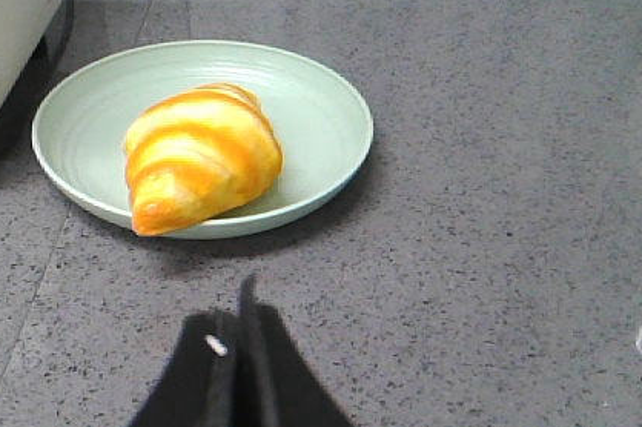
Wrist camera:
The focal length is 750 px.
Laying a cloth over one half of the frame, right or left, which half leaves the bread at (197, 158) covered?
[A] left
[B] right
A
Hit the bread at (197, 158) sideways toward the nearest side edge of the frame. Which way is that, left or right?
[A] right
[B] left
B
